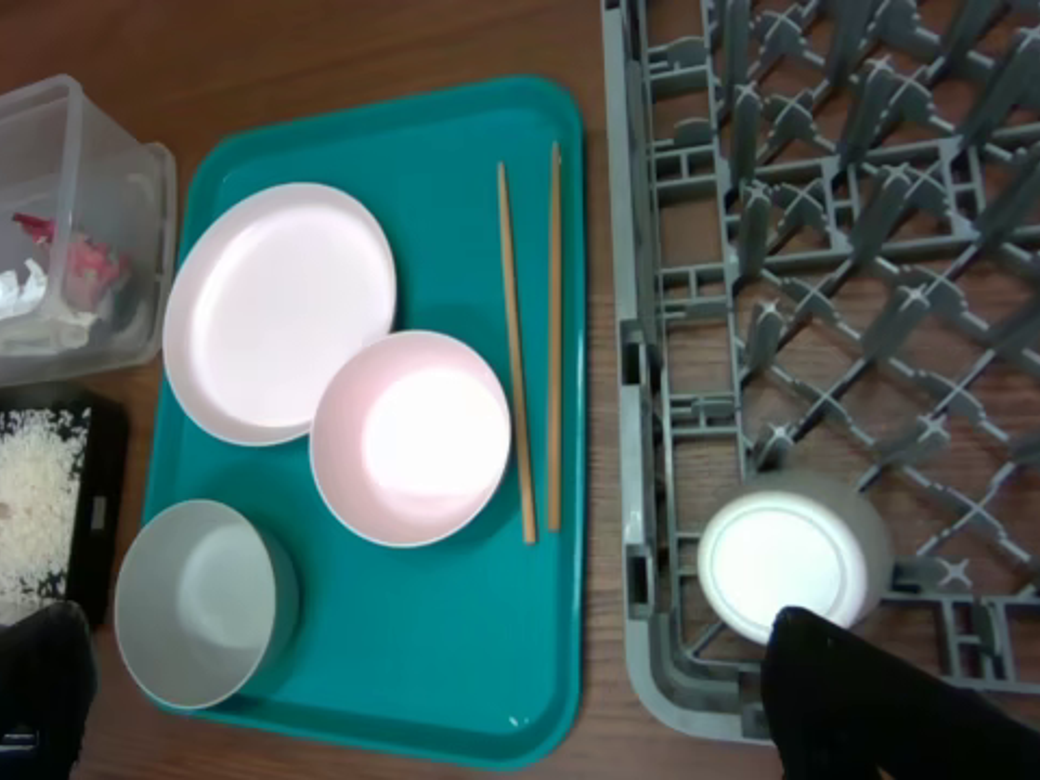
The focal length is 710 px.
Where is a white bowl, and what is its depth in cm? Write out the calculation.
Pixel: (206, 577)
Endpoints: (135, 542), (259, 666)
Apparent size = √((259 - 135)² + (666 - 542)²) = 175 px
Physical size ≈ 11.1 cm
Distance from the camera = focal length × physical size / apparent size = 710 × 11.1 / 175 = 45.0 cm
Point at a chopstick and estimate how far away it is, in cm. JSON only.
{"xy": [505, 224], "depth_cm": 43.9}
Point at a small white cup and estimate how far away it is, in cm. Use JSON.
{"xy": [794, 540], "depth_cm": 25.0}
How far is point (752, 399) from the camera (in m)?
0.368
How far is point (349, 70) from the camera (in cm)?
52.6
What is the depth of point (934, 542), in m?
0.309
